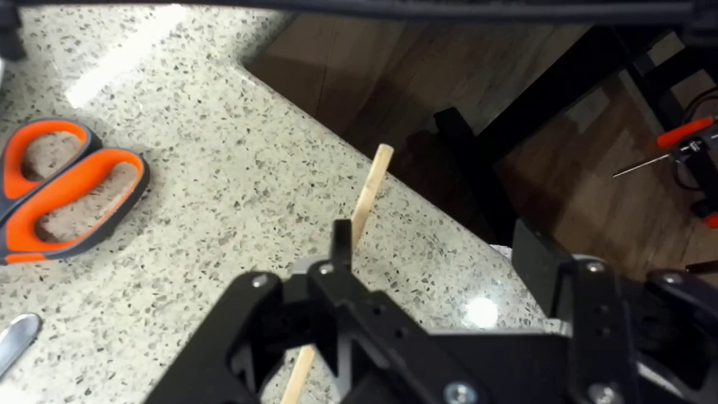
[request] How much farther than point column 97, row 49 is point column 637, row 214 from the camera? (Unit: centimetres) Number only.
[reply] 112.6
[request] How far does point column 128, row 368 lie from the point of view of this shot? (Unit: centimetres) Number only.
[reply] 21.6
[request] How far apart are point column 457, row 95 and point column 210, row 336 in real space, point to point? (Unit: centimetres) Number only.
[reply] 138.7
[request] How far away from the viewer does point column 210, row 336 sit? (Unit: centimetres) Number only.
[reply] 9.2
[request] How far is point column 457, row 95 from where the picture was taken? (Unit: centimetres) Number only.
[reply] 137.5
